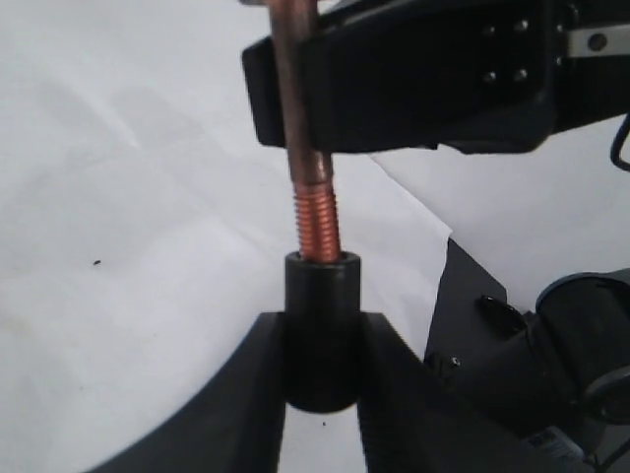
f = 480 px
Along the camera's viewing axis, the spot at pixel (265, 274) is 14.6in out.
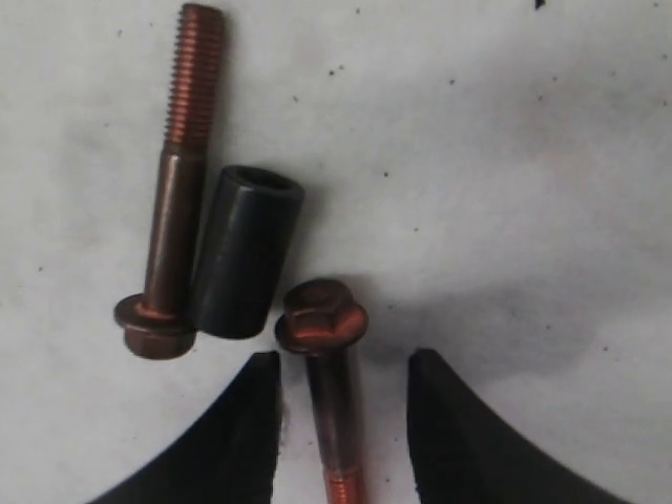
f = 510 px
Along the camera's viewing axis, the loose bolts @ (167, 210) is 4.2in out.
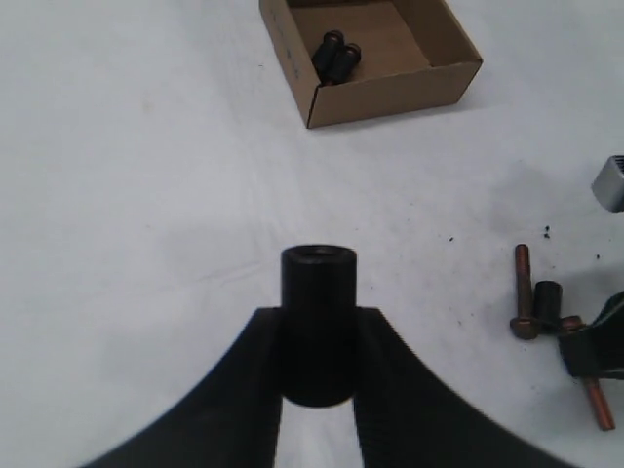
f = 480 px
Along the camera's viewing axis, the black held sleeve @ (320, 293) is 4.2in out.
